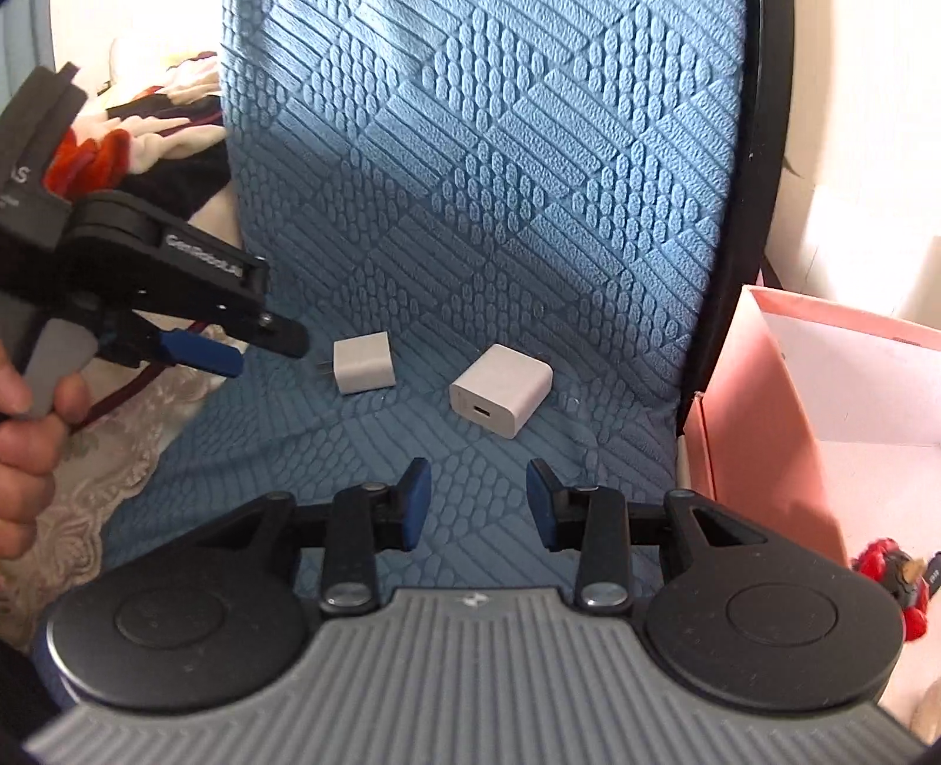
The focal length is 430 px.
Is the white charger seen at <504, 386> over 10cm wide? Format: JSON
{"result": false}

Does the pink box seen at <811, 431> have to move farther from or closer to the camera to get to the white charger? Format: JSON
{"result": "farther"}

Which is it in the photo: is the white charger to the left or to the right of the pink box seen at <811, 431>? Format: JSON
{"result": "left"}

